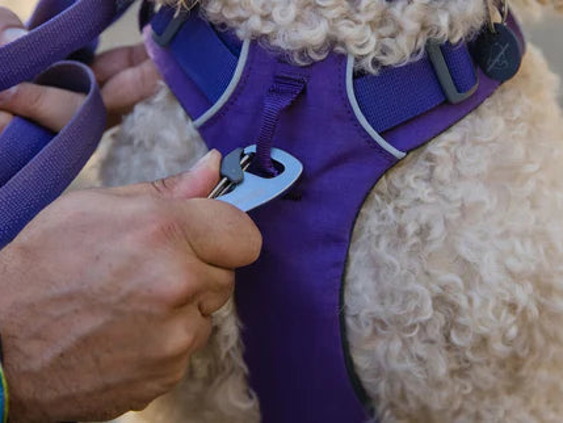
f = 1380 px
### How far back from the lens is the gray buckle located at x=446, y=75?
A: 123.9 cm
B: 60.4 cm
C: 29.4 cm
B

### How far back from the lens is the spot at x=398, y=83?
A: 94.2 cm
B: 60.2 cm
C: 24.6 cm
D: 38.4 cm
B

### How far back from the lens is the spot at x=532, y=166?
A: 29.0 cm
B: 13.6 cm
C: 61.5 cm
C

